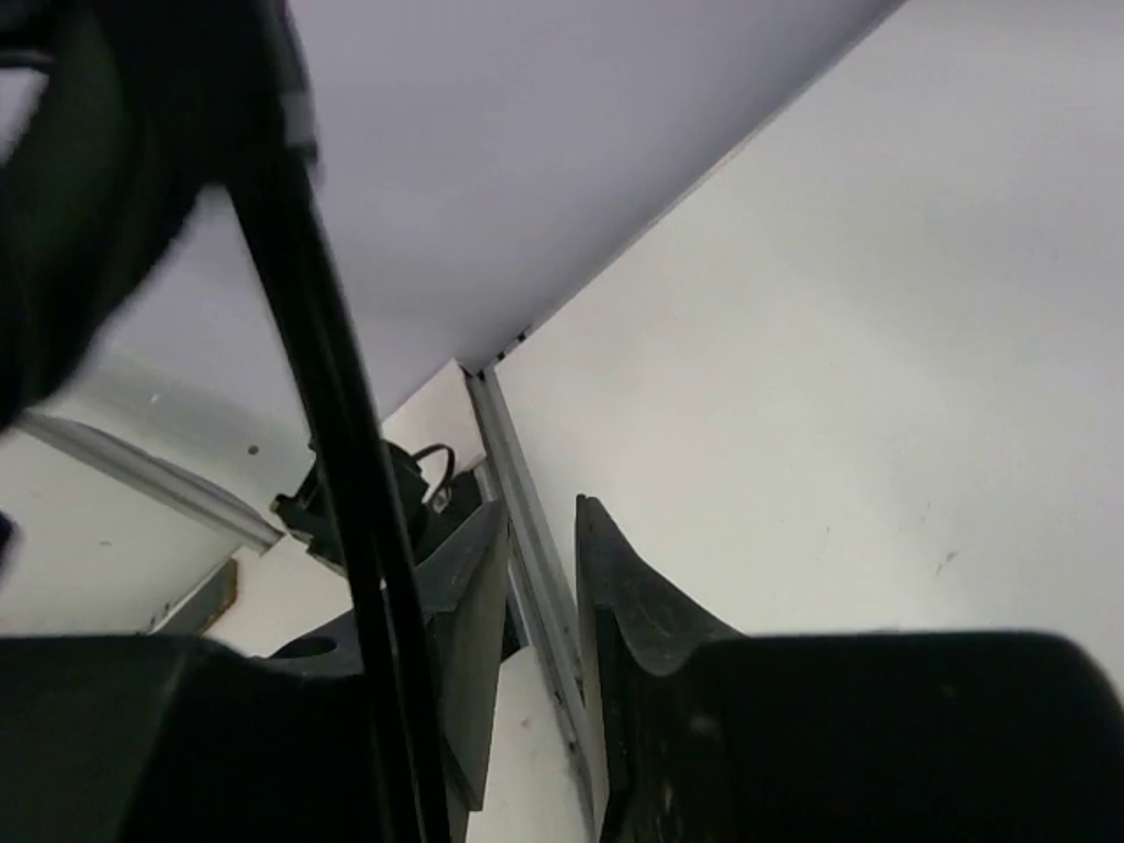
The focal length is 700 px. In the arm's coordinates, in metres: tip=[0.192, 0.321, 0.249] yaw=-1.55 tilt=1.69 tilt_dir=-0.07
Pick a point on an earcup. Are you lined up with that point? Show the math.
Earcup: pixel (67, 280)
Going straight down, the gripper lands at: (902, 822)
Offset right in the picture ≈ -0.022 m
Offset up in the picture ≈ -0.004 m
Picture right, in the arm's axes = (cos(yaw), sin(yaw)) = (cos(-1.55), sin(-1.55)) = (0.021, -1.000)
Picture up, in the arm's axes = (-sin(yaw), cos(yaw)) = (1.000, 0.021)
Move = offset right * picture right + offset up * picture up = -0.022 * (0.021, -1.000) + (-0.004) * (1.000, 0.021) = (-0.004, 0.022) m
Goal = tip + move = (0.192, 0.321) + (-0.004, 0.022) = (0.188, 0.343) m
Distance to move = sqrt((-0.004)^2 + 0.022^2) = 0.022 m
Lined up (within 0.02 m)? 0.022 >= 0.02, so no
